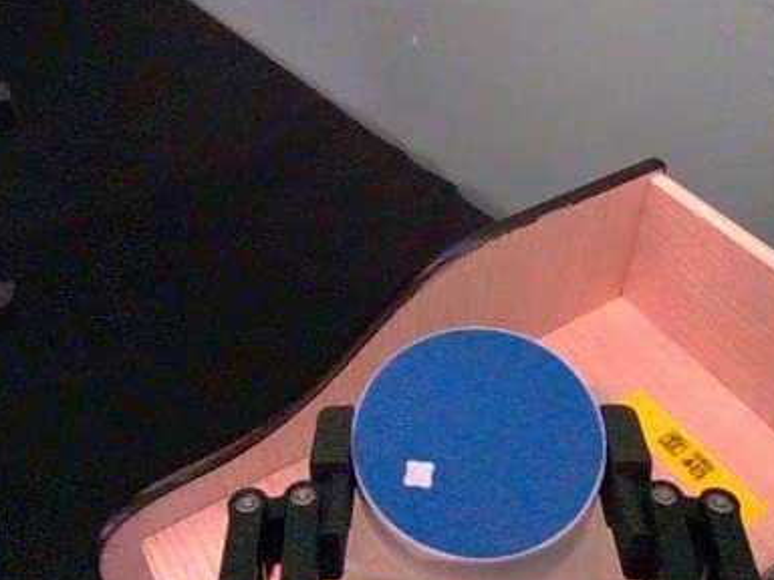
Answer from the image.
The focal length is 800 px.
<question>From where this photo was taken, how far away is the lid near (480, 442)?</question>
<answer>143 millimeters</answer>
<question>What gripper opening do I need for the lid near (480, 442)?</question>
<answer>46 millimeters</answer>
